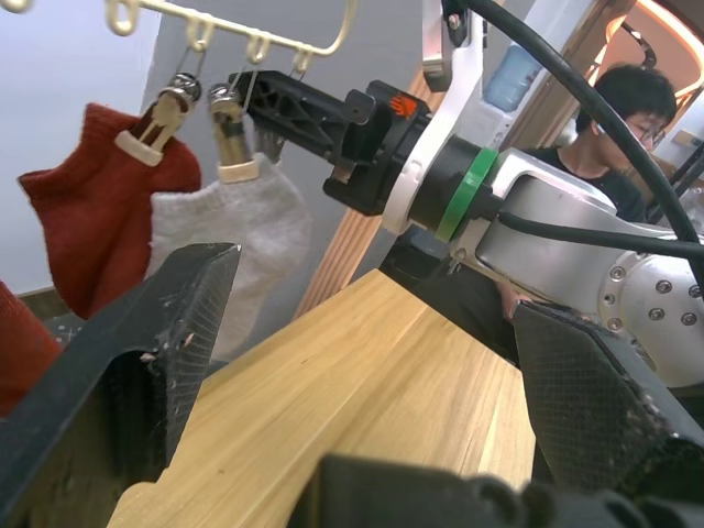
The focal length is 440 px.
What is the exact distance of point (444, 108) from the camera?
6.59 inches

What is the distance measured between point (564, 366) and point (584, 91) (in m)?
0.093

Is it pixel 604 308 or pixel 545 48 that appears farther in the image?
pixel 604 308

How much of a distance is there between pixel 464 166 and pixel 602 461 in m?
0.123

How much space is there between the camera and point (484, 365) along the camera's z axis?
566 mm

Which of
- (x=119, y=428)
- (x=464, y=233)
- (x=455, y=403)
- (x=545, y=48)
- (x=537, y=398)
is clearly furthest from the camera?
(x=455, y=403)

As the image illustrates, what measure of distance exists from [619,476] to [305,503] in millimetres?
51

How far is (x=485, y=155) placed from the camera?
0.172 meters

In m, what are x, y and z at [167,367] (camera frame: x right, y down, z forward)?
(-0.025, 0.014, 0.060)

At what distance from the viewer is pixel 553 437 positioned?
82 millimetres

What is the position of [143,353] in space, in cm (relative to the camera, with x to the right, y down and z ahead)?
(-2.8, 1.2, 6.0)

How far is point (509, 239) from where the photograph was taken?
17.8 cm

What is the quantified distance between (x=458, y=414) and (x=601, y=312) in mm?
335

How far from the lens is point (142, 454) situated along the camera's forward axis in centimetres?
6.5

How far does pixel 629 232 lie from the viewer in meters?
0.166

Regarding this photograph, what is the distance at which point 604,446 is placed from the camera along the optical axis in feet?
0.226

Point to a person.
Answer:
[631, 111]

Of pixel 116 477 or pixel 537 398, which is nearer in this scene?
pixel 116 477
